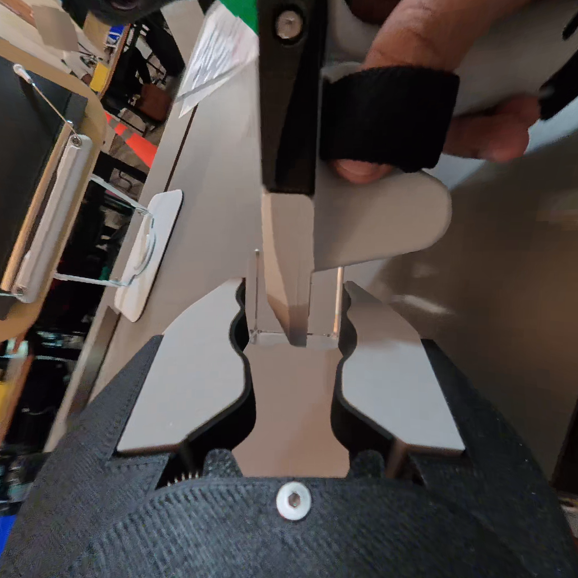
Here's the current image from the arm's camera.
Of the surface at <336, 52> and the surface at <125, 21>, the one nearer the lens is the surface at <336, 52>.
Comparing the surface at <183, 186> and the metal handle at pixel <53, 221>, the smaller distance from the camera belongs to the metal handle at pixel <53, 221>.
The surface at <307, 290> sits ten centimetres from the camera.
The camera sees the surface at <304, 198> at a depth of eight centimetres.
